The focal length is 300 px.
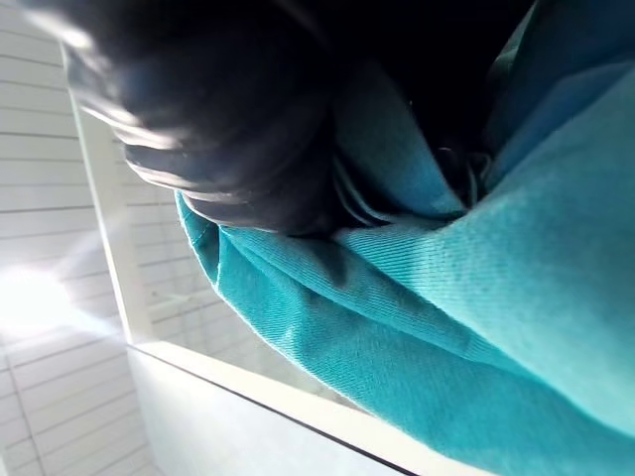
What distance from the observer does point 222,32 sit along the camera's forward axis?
80mm

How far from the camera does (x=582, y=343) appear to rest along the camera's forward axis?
0.207ft

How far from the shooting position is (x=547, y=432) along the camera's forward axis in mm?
79

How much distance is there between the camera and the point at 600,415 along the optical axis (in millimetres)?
68

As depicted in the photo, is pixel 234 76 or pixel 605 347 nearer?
pixel 605 347

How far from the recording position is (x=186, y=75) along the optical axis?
0.08m

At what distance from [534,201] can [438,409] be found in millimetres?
58

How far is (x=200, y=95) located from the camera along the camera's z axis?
81 mm

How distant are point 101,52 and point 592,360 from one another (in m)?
0.13

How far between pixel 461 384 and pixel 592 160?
0.06 m

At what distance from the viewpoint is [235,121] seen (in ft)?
0.29

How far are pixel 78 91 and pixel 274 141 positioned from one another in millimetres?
53

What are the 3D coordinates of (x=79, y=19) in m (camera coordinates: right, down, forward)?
(-0.050, -0.049, 0.065)

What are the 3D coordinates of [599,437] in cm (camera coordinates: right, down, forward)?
(7.1, 4.7, 7.2)

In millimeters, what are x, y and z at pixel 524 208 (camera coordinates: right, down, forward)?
(50, -9, 71)

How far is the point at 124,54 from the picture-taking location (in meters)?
0.07

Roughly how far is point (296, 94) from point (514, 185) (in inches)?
2.62

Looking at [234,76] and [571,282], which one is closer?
[571,282]

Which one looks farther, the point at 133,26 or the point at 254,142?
the point at 254,142

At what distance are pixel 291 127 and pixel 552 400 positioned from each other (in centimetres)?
10.7

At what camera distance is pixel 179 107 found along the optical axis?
0.08m
